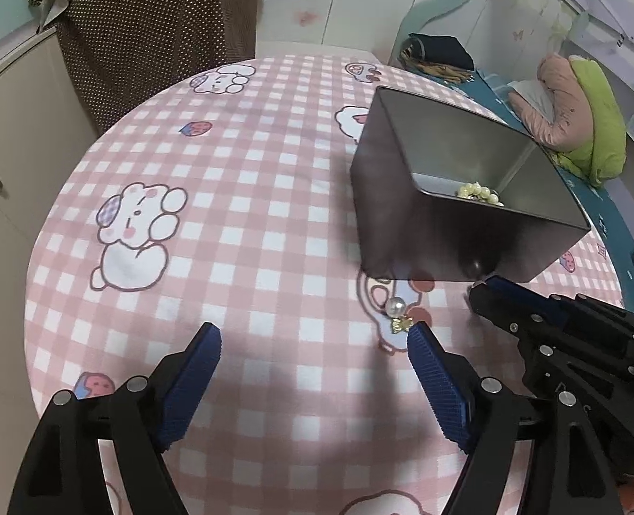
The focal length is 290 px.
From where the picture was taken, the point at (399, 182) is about 4.7 inches away.
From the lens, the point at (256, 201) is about 7.0 inches away.
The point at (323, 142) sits 8.6 inches from the camera.
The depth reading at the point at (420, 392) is 5.1 inches.
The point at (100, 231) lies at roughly 5.7 inches from the camera.
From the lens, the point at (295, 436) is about 4.4 inches away.
